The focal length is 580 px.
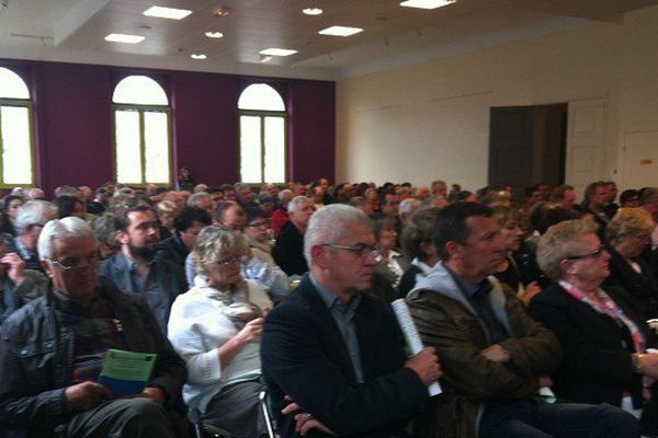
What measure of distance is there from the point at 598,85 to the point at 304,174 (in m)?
8.94

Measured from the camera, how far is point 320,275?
2.03 meters

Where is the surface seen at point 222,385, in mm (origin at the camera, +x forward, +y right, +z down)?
(2787, -510, 797)

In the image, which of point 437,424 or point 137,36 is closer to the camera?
point 437,424

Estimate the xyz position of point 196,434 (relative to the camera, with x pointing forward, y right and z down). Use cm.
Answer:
(292, -66, 108)

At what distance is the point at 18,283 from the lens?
3.20m

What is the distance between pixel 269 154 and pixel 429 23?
7.85 m

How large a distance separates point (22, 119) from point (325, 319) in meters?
14.4

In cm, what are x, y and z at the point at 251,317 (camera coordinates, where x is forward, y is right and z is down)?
(283, -37, 48)

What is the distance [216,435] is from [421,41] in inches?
471

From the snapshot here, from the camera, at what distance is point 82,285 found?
7.67 ft

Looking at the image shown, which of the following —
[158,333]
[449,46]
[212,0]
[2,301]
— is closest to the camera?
[158,333]

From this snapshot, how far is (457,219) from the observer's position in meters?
2.47

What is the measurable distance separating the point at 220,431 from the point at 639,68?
9.50 meters

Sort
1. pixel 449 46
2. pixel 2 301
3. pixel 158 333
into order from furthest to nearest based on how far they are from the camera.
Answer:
1. pixel 449 46
2. pixel 2 301
3. pixel 158 333

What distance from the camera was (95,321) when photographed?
2357 mm

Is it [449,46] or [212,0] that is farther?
[449,46]

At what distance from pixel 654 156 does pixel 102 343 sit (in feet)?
31.1

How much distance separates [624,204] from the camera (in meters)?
7.32

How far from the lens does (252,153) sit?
16875 millimetres

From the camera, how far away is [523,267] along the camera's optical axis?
4.25 meters

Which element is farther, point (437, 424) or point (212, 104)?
point (212, 104)

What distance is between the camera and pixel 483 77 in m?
12.9
